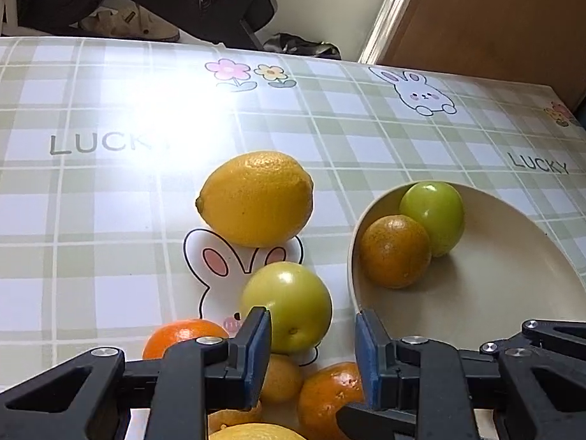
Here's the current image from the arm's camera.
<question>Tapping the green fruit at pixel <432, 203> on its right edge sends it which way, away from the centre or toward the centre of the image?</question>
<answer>Toward the centre</answer>
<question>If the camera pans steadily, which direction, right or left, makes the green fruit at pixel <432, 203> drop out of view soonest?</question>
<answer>Left</answer>
